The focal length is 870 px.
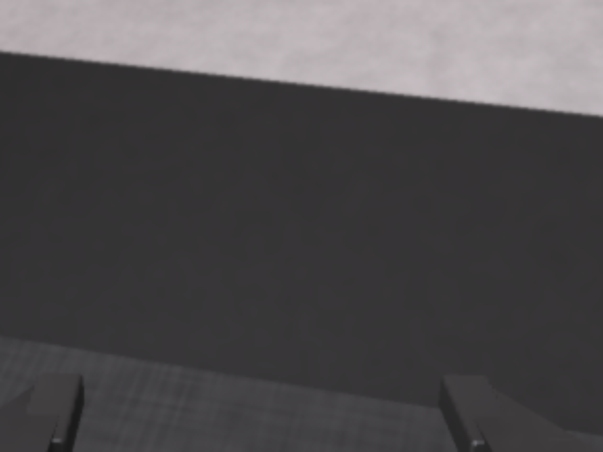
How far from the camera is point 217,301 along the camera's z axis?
48.5 cm

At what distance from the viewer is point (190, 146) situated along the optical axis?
0.574 meters

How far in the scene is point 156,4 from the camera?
1.933 meters

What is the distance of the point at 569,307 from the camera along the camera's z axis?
1.481 feet

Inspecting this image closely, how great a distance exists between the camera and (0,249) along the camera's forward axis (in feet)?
1.759

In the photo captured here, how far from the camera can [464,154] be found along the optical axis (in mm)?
532

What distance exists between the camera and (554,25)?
5.463 feet

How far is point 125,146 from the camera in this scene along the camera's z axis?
0.584m
